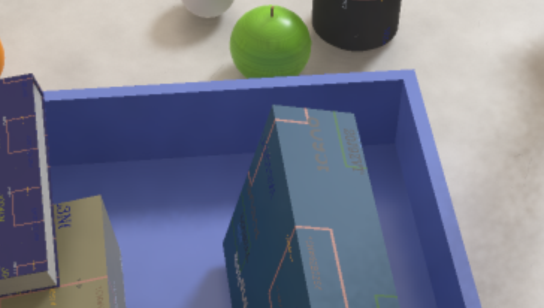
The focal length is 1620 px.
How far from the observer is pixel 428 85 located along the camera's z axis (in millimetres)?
1388

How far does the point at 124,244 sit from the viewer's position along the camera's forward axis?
1244 mm

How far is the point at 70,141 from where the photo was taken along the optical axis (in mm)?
1283

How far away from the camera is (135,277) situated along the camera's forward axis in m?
1.22

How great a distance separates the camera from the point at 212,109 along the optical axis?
4.194 feet

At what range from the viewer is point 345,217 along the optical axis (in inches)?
42.19

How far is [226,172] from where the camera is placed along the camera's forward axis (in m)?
1.30

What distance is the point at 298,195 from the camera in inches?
42.31

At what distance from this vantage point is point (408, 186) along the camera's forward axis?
4.225 ft
